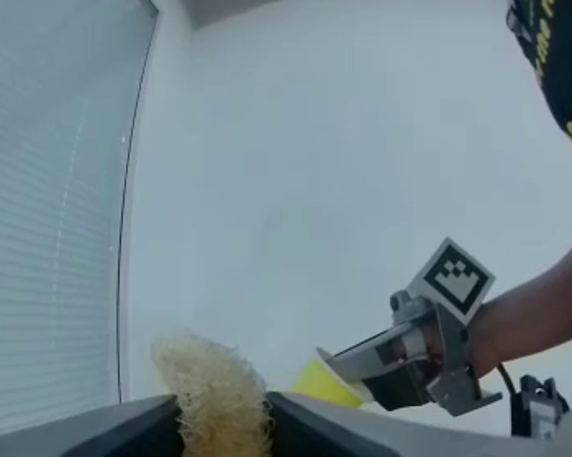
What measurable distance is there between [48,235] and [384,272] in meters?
0.817

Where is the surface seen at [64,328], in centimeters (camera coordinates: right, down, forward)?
(-42.6, 18.2, 33.1)

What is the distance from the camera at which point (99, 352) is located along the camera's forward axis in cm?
39.4

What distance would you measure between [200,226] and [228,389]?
2.521ft

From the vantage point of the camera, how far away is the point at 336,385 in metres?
0.178

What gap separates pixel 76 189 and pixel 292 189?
1.988ft

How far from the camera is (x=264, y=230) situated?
77.6cm

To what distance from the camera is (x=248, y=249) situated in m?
0.762

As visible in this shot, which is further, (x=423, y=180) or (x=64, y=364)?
(x=423, y=180)

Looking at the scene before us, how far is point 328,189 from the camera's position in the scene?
0.790 meters

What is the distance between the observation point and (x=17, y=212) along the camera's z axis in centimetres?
28.2

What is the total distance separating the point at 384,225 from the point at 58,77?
0.919 m

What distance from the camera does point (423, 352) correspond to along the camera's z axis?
200 millimetres

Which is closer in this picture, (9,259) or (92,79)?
(9,259)

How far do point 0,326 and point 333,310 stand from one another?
75.6 cm

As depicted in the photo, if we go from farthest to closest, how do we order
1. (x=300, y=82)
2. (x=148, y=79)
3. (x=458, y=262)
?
(x=300, y=82), (x=148, y=79), (x=458, y=262)

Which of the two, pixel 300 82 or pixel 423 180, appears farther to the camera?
pixel 300 82

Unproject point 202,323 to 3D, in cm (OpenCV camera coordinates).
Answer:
(-25.7, 29.7, 70.1)

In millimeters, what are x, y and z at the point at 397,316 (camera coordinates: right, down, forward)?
(125, 91, 256)

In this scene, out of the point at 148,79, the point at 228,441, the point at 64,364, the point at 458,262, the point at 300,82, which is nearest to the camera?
the point at 228,441

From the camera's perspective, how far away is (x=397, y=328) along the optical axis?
213mm

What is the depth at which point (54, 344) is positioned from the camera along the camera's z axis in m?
0.299

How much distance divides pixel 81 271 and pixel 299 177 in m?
0.672
